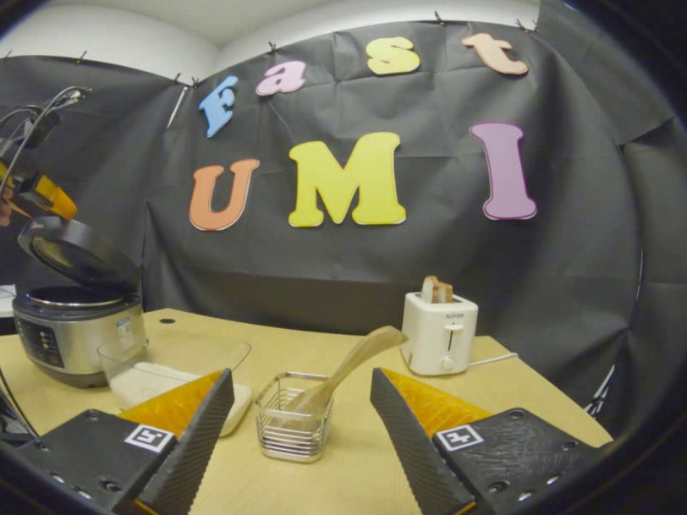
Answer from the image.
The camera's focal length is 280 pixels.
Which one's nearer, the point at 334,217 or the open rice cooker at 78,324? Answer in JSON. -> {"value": "open rice cooker at 78,324"}
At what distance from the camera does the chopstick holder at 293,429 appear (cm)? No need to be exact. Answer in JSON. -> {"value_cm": 23}
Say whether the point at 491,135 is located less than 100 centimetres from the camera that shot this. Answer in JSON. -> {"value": true}
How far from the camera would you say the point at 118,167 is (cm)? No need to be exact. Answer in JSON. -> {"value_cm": 97}
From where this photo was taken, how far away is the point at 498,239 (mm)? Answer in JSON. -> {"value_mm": 633}
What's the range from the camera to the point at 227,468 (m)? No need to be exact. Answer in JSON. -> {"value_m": 0.20}
